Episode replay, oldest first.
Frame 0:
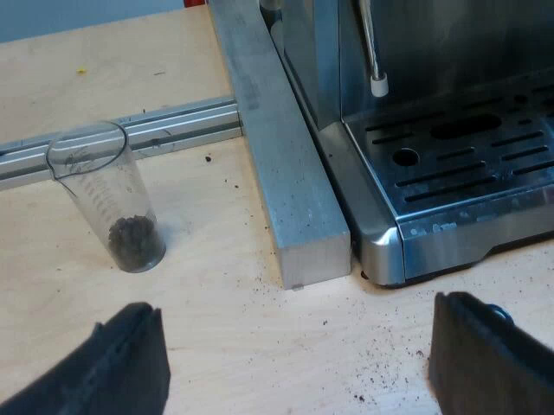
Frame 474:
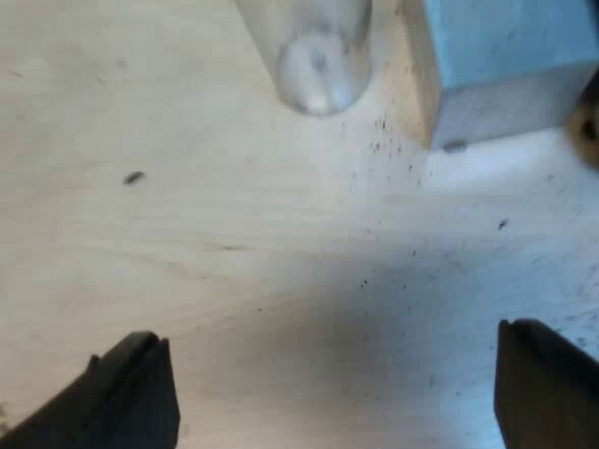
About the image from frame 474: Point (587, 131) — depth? Roughly 238 mm.
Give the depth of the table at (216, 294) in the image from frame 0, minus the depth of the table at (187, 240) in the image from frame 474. 139 mm.
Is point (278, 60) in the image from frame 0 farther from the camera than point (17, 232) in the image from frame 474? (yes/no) Yes.
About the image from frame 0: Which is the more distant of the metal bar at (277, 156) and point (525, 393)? The metal bar at (277, 156).
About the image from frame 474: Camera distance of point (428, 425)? Roughly 222 mm.
